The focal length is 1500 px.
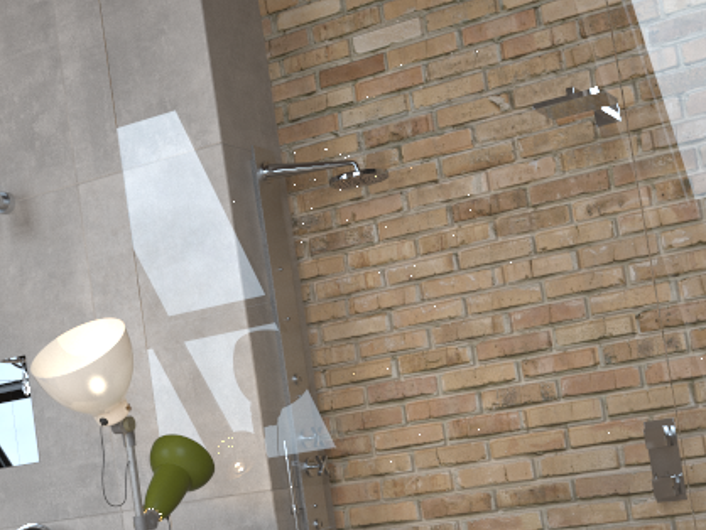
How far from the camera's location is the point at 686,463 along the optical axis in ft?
11.7

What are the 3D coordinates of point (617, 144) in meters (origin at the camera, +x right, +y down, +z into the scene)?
(0.62, -0.28, 3.68)

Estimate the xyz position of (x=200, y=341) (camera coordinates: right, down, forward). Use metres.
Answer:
(-0.42, 0.21, 4.12)

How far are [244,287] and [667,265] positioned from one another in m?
1.12

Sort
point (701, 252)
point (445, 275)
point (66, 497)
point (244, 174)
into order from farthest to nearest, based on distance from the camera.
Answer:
point (66, 497), point (244, 174), point (445, 275), point (701, 252)

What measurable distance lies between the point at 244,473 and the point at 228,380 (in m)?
0.26

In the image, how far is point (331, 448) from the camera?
3931 mm

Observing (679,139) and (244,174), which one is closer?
(679,139)

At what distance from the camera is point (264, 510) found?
400cm

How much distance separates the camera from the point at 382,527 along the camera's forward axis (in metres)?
3.85

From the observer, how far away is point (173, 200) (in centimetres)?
419

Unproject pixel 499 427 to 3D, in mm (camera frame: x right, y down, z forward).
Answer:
(358, 404, 3748)

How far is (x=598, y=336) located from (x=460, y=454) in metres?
0.45

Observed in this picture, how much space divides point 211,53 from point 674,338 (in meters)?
1.48

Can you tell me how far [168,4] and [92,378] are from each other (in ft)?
4.01

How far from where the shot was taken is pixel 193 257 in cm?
415

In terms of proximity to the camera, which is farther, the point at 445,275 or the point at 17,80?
the point at 17,80

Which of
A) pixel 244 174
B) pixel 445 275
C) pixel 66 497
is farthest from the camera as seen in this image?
pixel 66 497

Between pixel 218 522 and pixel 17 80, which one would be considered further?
pixel 17 80

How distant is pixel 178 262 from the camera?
417 cm

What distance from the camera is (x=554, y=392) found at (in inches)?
146

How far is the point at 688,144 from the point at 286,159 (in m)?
1.04

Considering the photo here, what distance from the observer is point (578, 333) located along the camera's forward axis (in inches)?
145
